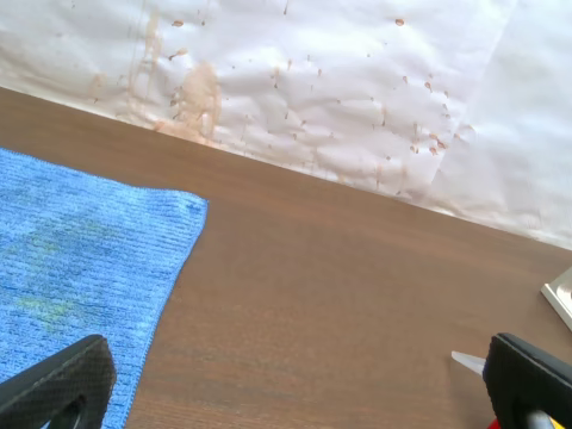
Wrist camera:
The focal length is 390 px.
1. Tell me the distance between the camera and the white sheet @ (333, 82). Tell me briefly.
Roughly 22.4 inches.
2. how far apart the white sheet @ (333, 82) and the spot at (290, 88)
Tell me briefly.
Around 2.5 inches, point to point.
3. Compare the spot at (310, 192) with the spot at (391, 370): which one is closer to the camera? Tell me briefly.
The spot at (391, 370).
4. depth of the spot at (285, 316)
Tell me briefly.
I'd say 13.7 inches.
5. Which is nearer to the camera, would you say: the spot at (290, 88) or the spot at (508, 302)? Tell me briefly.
The spot at (508, 302), I think.
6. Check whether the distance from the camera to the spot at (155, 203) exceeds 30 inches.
no
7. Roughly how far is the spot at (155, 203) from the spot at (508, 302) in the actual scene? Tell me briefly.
Best guess: 17.5 inches.
